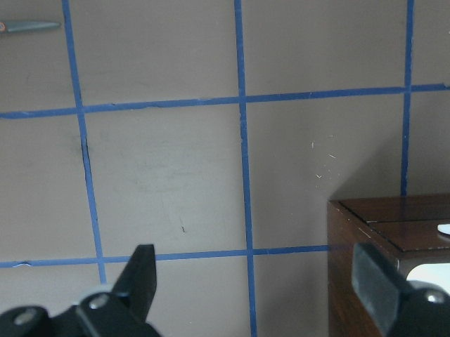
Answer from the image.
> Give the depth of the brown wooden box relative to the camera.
Looks like 0.357 meters.
